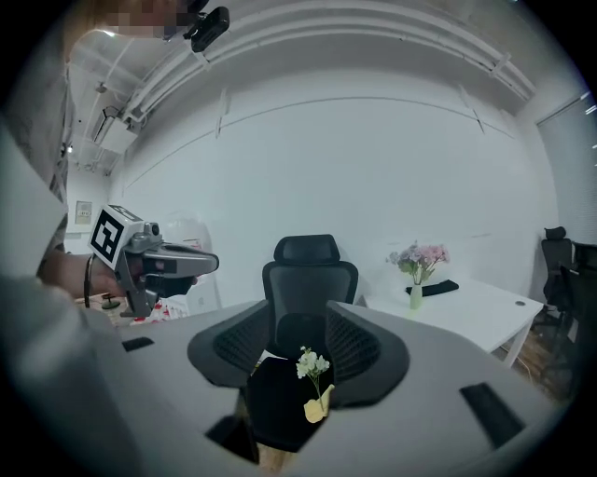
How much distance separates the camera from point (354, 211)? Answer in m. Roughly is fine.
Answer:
0.79 metres.
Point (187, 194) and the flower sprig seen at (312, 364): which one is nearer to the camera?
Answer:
The flower sprig seen at (312, 364).
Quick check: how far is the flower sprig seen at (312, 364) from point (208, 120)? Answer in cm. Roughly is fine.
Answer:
206 centimetres.
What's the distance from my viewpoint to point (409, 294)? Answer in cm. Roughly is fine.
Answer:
67 centimetres.
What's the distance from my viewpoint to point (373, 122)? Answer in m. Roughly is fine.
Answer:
0.74 metres.
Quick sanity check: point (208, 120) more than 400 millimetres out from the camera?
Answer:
Yes.
